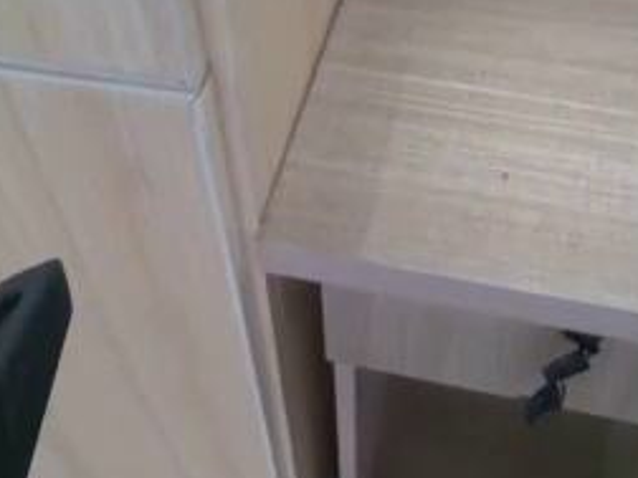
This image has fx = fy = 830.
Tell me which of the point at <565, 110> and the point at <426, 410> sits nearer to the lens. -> the point at <565, 110>
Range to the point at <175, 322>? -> 471 millimeters
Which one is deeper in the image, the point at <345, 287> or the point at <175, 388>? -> the point at <175, 388>
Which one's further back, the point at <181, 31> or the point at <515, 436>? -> the point at <515, 436>
